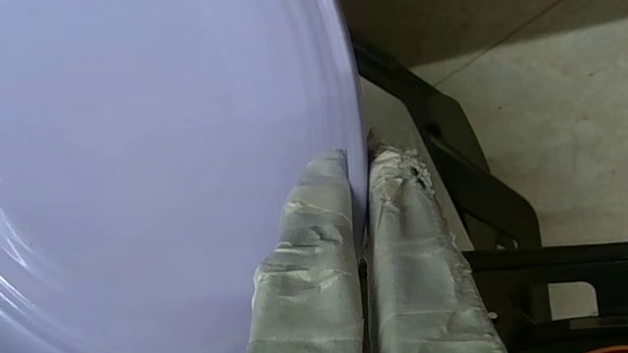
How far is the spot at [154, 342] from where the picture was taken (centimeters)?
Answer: 19.5
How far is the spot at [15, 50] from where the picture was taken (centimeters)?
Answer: 18.2
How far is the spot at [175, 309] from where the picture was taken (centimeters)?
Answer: 19.1
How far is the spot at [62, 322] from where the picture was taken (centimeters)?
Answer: 20.4
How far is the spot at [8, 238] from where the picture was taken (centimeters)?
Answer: 20.7
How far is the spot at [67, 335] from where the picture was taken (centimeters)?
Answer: 20.4
